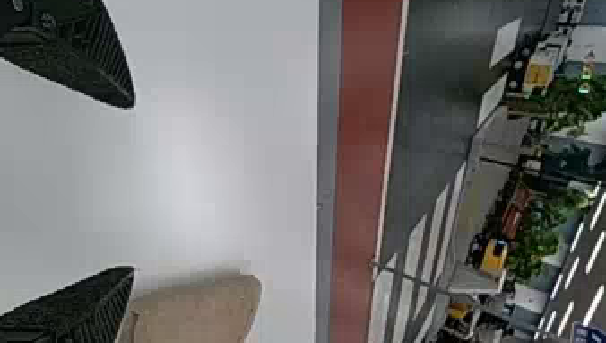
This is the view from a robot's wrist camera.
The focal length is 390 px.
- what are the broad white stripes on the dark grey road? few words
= a pedestrian crosswalk
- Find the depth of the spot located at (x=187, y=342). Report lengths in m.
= 0.40
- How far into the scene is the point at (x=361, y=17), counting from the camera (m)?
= 2.26
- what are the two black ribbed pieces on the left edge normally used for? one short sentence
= They are used to grip and hold objects.
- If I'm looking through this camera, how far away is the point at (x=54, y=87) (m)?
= 0.24
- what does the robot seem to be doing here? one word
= grasping
